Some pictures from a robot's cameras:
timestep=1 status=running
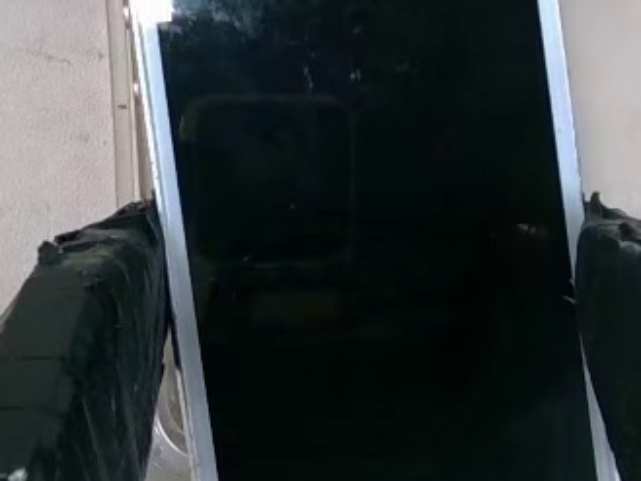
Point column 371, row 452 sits 9.8 cm from the camera.
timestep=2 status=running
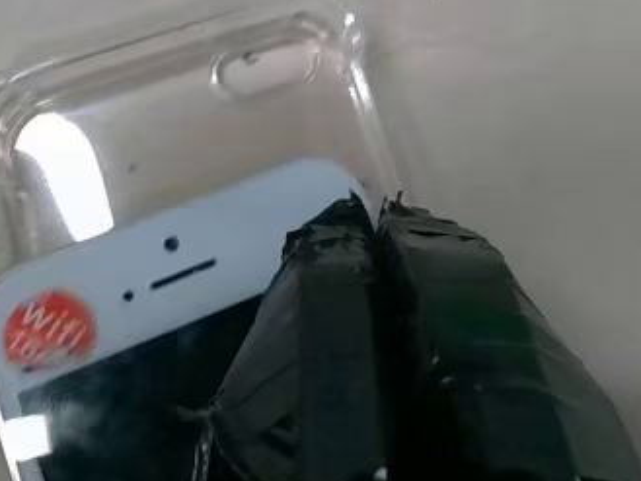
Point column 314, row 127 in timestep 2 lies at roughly 11.0 cm from the camera.
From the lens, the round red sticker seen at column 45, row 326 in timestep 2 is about 9.6 cm away.
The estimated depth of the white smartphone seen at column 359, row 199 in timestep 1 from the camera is 9.6 cm.
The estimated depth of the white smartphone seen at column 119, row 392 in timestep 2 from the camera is 9.5 cm.
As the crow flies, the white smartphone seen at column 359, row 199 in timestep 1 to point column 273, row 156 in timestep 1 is 1.2 cm.
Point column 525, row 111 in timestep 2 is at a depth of 11.2 cm.
